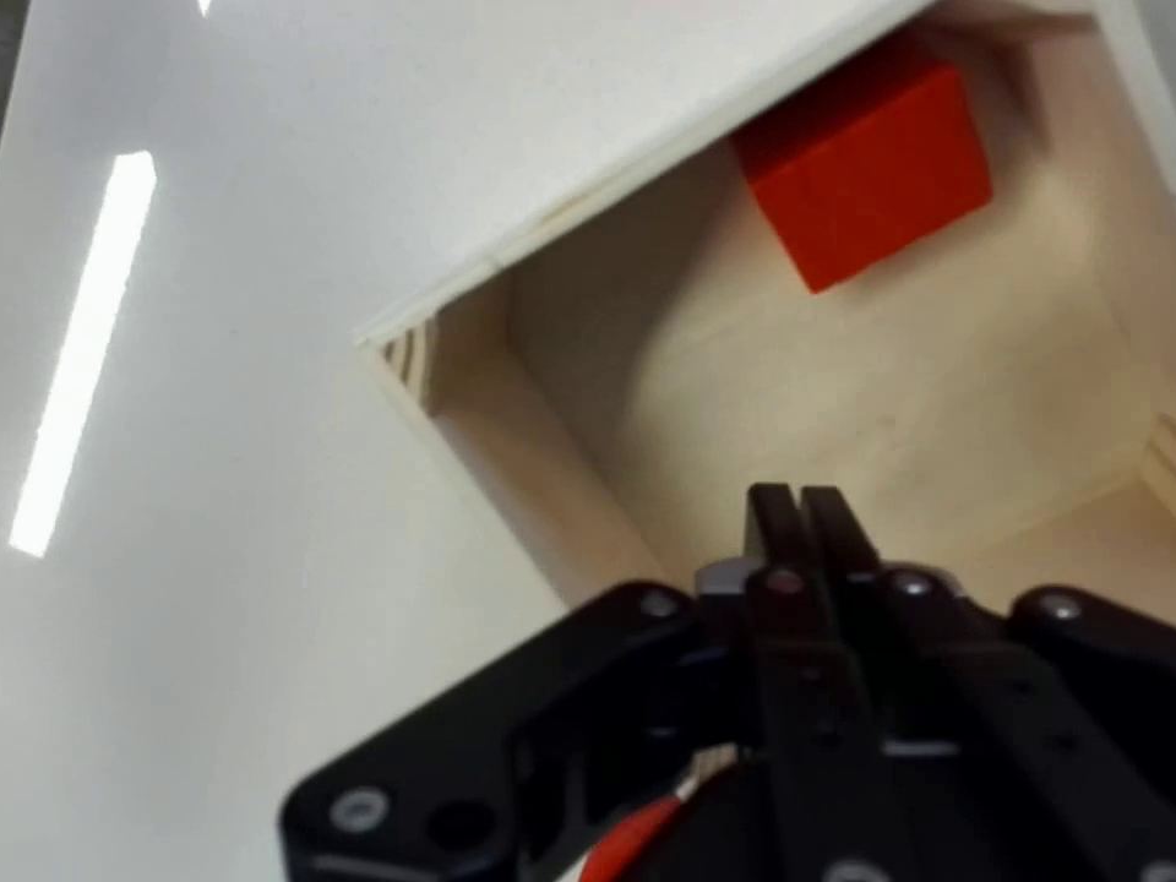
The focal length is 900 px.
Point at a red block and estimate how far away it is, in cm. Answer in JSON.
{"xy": [863, 161], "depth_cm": 16.0}
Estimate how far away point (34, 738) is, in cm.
29.3
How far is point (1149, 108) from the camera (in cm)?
14.0
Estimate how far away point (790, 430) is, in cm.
21.9
